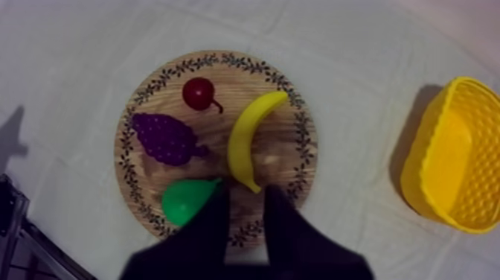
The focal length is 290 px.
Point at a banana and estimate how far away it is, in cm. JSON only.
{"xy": [245, 145], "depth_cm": 38.8}
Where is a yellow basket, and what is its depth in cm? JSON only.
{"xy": [454, 164], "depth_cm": 42.0}
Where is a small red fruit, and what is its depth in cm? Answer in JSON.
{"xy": [199, 91], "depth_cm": 38.8}
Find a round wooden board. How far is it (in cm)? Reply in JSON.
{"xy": [297, 126], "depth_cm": 41.6}
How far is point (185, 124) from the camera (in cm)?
39.0
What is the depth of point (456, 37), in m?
0.455
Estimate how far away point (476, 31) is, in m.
0.417
